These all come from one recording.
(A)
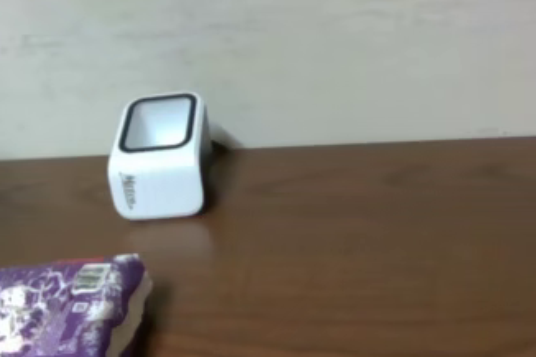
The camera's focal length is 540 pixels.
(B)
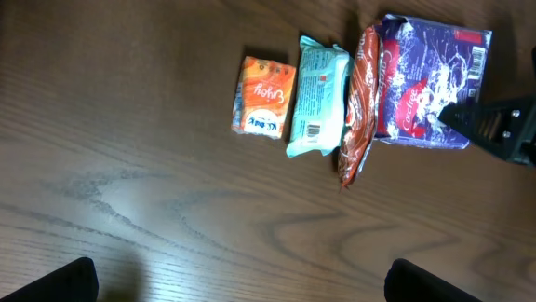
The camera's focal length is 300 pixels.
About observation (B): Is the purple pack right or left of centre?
right
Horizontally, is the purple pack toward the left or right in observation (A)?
left
